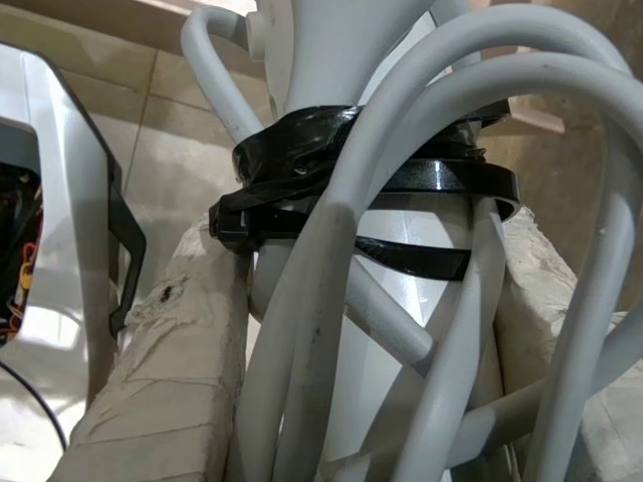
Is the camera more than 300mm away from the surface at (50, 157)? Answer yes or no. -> yes
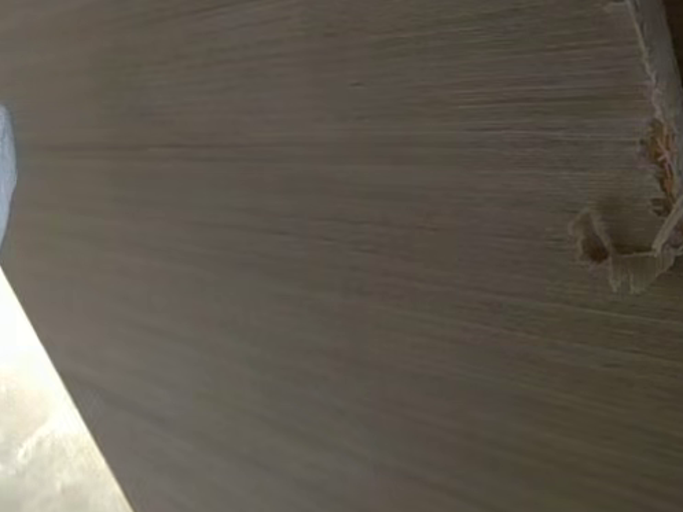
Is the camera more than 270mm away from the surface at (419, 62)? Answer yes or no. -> no
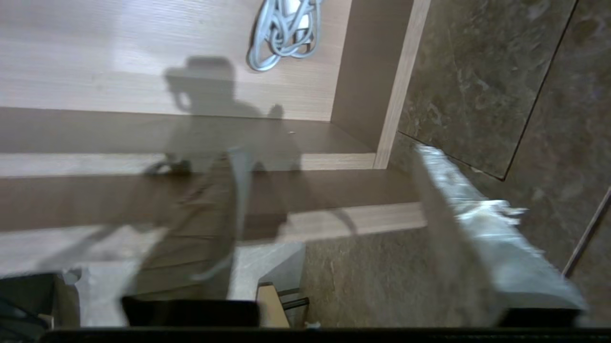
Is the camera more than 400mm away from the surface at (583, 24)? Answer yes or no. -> no
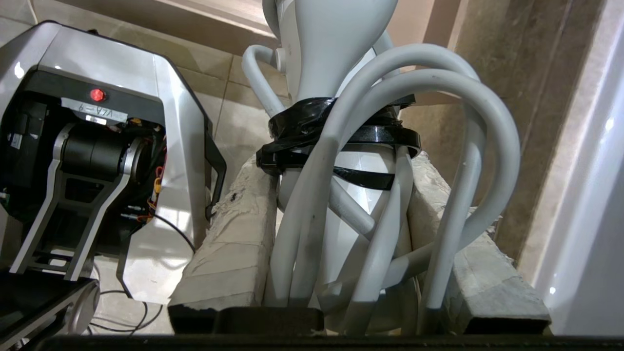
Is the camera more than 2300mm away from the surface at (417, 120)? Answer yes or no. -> no
